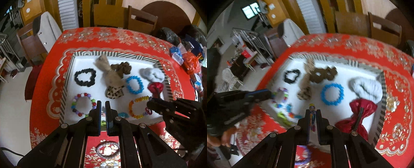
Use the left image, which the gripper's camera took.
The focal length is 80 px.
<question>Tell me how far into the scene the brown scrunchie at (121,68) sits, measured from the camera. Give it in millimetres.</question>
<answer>about 239 millimetres</answer>
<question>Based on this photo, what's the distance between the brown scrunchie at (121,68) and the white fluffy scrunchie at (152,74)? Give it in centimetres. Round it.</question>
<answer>about 11 centimetres</answer>
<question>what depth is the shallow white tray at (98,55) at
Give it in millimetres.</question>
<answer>about 259 millimetres</answer>
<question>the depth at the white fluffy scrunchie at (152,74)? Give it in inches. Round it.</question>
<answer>about 9 inches</answer>
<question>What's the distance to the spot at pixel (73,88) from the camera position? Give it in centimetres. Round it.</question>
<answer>about 22 centimetres</answer>
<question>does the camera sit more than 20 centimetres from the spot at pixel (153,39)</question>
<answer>yes</answer>
